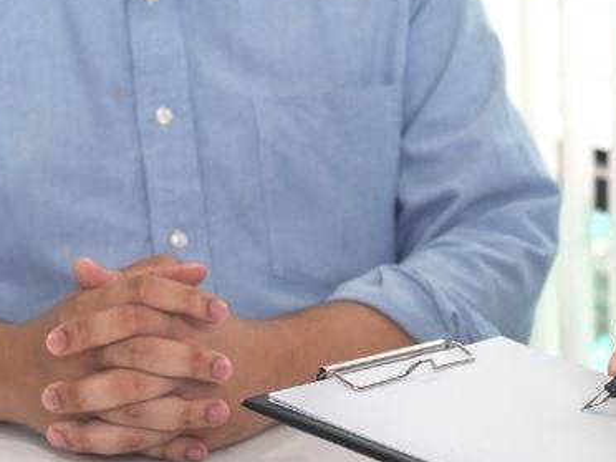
### Where along the depth axis is the silver metal clip, counting from the camera? Round it.
117 cm

